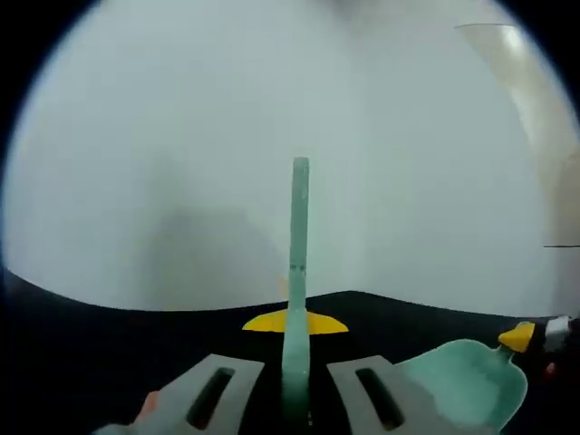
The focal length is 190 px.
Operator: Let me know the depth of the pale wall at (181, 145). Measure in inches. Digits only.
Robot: 11
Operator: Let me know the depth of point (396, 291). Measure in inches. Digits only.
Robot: 17
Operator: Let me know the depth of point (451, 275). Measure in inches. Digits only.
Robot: 12
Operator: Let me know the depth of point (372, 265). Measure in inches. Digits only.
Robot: 19
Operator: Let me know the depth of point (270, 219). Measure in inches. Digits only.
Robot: 16
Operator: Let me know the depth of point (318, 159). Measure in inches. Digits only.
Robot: 19
